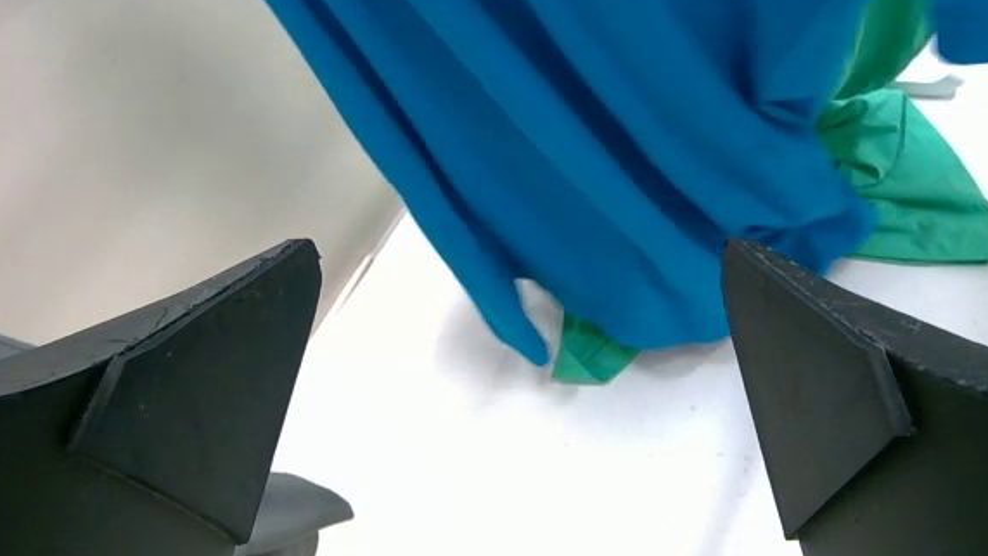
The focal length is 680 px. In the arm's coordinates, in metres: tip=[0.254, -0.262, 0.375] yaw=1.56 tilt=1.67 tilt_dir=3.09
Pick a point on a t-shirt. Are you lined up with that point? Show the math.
T-shirt: pixel (627, 108)
Going straight down, the gripper lands: below the picture
Gap right in the picture ~ -0.003 m
Gap up in the picture ~ 0.194 m
Picture right, in the arm's axes = (cos(yaw), sin(yaw)) = (cos(1.56), sin(1.56)) = (0.011, 1.000)
Picture up, in the arm's axes = (-sin(yaw), cos(yaw)) = (-1.000, 0.011)
Move = gap right * picture right + gap up * picture up = -0.003 * (0.011, 1.000) + 0.194 * (-1.000, 0.011) = (-0.194, -0.001) m
New position = tip + move = (0.254, -0.262) + (-0.194, -0.001) = (0.060, -0.263) m
Length of the move = sqrt((-0.194)**2 + (-0.001)**2) = 0.194 m
Lined up (within 0.02 m)? 0.194 >= 0.02, so no
